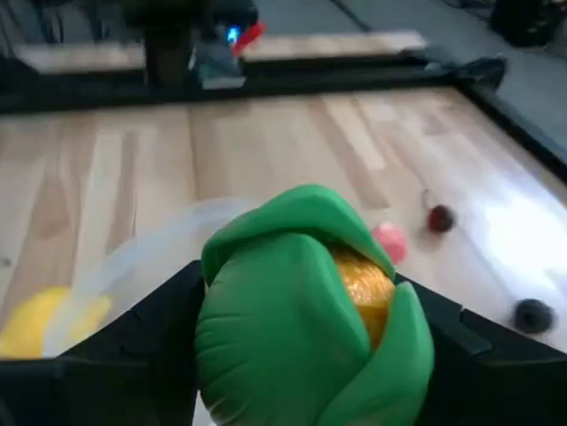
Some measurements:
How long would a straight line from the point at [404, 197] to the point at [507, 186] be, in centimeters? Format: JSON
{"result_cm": 10.7}

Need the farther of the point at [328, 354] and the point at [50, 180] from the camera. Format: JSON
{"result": "point at [50, 180]"}

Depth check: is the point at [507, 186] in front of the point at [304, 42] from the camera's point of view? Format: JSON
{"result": true}

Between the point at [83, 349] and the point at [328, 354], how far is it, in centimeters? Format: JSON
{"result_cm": 3.9}

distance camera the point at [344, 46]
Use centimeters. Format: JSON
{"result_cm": 57.5}

